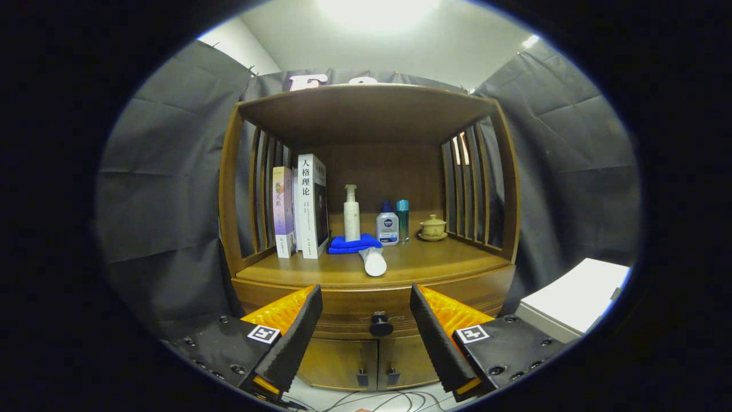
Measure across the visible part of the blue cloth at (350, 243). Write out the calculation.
Physical size ≈ 11.9 cm
Edges: (330, 246), (378, 241)
Apparent size = sqrt((378 - 330)^2 + (246 - 241)^2) = 48 px
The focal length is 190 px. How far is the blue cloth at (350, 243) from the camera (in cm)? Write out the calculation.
Depth = focal length * physical size / apparent size = 190 * 11.9 / 48 = 47.1 cm
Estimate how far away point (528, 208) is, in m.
0.765
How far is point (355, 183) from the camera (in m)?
0.601
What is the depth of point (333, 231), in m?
0.599
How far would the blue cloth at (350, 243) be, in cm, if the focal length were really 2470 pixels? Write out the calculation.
Depth = focal length * physical size / apparent size = 2470 * 11.9 / 48 = 612.4 cm
